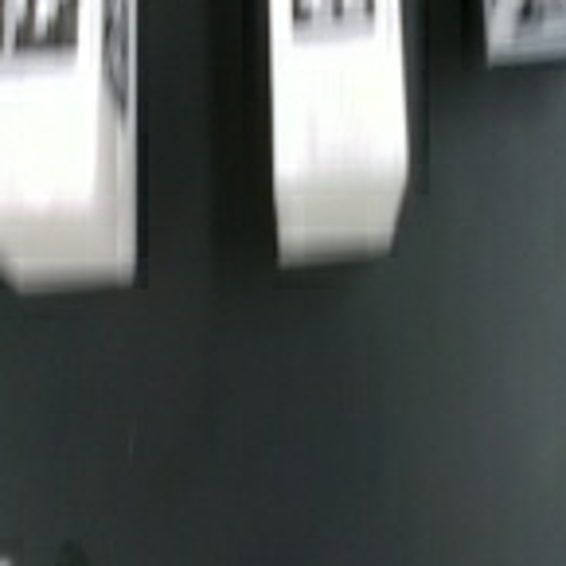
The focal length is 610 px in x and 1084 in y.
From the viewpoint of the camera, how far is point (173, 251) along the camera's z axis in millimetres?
169

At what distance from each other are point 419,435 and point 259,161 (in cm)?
6.1

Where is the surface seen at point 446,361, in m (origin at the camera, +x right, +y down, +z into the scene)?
(0.044, 0.012, 0.162)

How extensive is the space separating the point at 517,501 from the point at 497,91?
6.4 cm

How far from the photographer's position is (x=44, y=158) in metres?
0.145

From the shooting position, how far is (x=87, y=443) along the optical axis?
16.5 cm

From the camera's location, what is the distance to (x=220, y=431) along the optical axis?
163 millimetres

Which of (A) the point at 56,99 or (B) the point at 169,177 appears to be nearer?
(A) the point at 56,99

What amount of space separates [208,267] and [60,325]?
0.133 feet

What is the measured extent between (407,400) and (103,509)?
81 mm

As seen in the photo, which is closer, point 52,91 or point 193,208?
point 52,91

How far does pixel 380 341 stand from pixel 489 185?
4.0 cm

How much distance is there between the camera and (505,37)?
0.558 ft

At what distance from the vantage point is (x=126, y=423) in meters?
0.165

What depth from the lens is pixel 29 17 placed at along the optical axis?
0.493 feet

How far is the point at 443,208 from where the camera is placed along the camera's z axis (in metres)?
0.168

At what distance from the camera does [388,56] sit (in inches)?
5.64

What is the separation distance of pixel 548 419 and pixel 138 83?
0.406 feet

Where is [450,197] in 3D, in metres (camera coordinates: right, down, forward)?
(0.046, -0.013, 0.168)

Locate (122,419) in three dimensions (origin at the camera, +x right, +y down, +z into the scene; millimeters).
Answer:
(-42, 20, 165)
